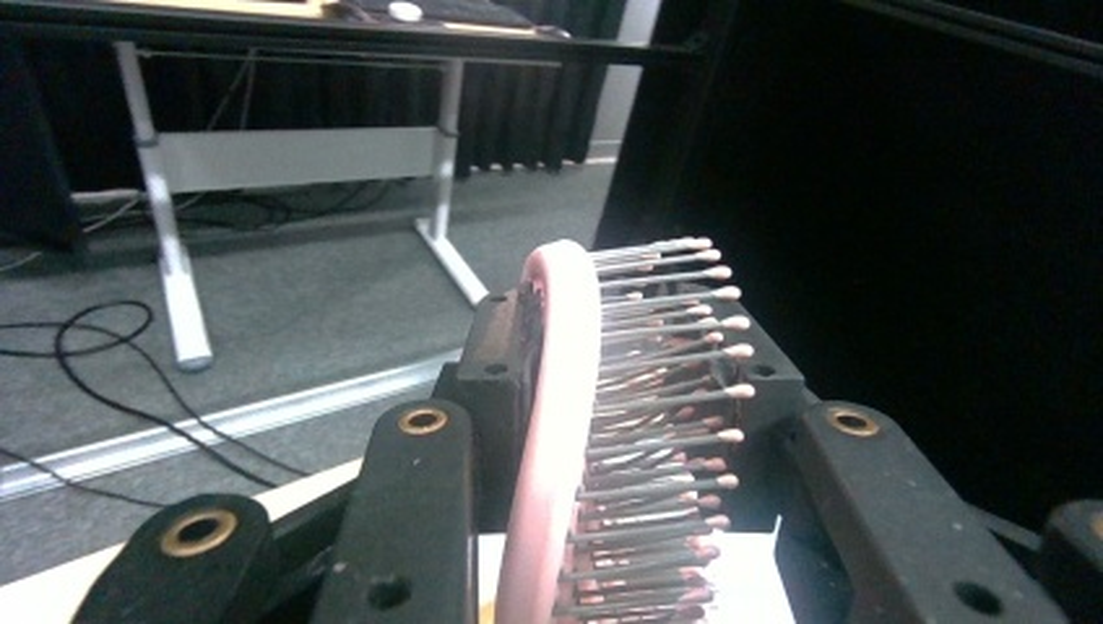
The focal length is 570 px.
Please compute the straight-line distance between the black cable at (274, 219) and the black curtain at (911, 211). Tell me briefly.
About 68.9 inches, straight-line.

